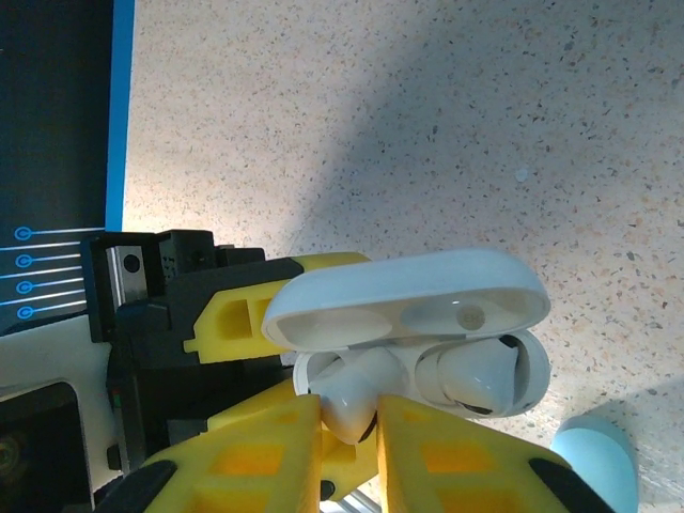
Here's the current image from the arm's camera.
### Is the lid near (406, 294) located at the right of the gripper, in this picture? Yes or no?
yes

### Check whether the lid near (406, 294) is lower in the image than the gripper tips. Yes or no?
no

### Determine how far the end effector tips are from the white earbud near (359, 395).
about 0.6 cm

